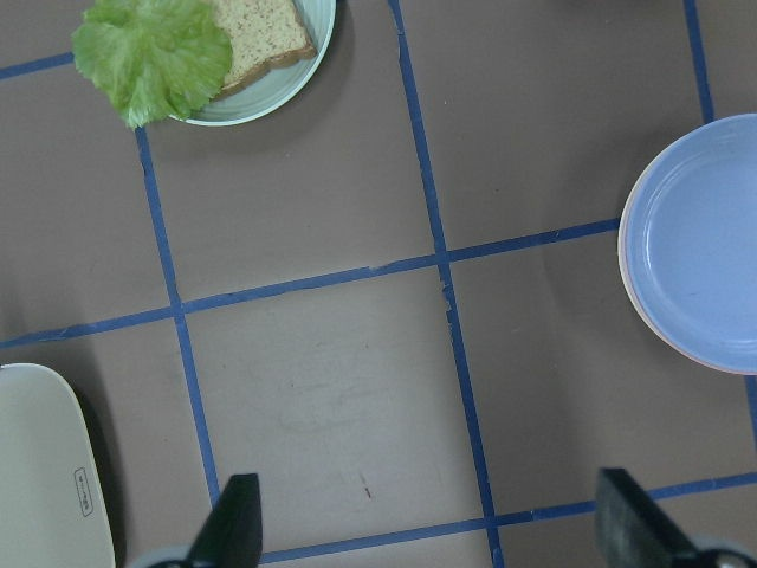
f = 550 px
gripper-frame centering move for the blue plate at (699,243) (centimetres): 25.2 right, 5.9 up
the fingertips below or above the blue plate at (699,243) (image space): below
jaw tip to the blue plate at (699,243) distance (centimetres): 40.5
